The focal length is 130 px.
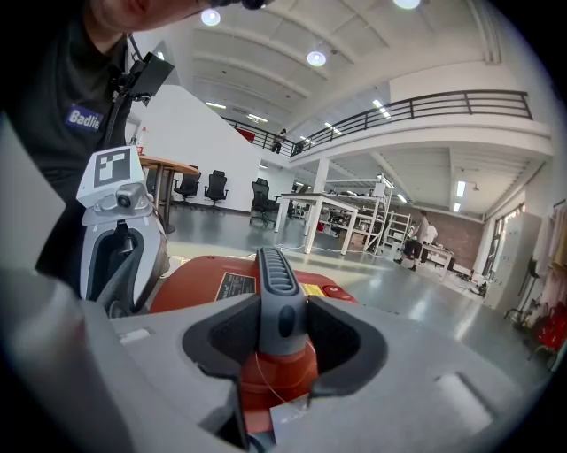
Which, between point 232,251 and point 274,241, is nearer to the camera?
point 232,251

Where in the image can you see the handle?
(278,291)

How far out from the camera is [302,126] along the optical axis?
6172mm

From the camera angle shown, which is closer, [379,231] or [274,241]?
[274,241]

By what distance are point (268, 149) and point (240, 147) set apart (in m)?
2.156

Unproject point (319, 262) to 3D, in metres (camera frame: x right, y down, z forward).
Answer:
(0.364, 0.381, 1.378)

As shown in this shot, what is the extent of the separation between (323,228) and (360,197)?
5.383ft

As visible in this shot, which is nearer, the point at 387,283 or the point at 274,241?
the point at 387,283

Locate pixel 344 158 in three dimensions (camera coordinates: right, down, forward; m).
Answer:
(1.920, -2.206, 3.892)

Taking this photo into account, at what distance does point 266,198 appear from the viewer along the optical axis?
117.43 inches

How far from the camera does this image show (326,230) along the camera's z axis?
4.047 meters

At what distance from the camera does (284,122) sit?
650.4 cm

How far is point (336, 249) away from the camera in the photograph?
2.118 metres

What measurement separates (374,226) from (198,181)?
14.911ft

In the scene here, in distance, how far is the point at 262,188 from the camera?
122.83 inches

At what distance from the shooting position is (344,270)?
127.2cm

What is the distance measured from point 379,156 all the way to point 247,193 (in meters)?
3.883

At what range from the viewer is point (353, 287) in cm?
94.5
